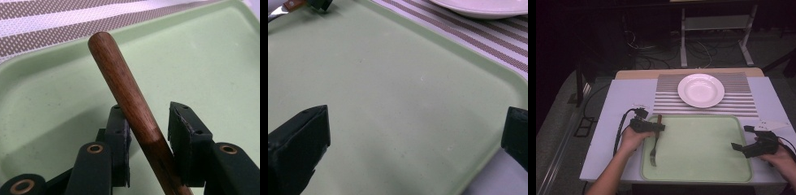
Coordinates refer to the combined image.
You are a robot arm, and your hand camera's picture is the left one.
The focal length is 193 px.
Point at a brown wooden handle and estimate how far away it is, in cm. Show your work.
Location: (131, 88)
Edges: (133, 131), (155, 119)
Size in the image = √((155 − 133)² + (131 − 119)²) = 25 px
Physical size ≈ 1.0 cm
Distance from the camera = focal length × physical size / size in the image = 193 × 1.0 / 25 = 7.7 cm
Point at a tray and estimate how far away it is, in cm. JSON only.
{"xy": [56, 110], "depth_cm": 10.4}
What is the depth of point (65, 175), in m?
0.07
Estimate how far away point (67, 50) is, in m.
0.11
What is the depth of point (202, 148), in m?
0.07
